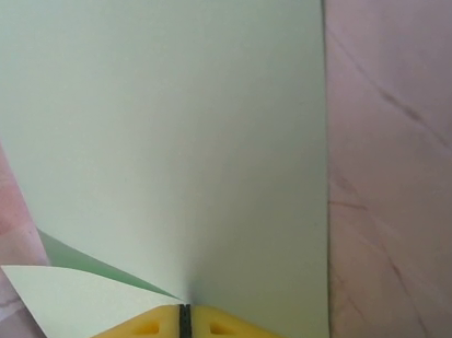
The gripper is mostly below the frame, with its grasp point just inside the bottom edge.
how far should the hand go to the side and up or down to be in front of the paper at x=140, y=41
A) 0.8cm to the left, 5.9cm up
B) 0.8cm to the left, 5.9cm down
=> A) 0.8cm to the left, 5.9cm up
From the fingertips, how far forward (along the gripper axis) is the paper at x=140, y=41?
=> 0.8cm
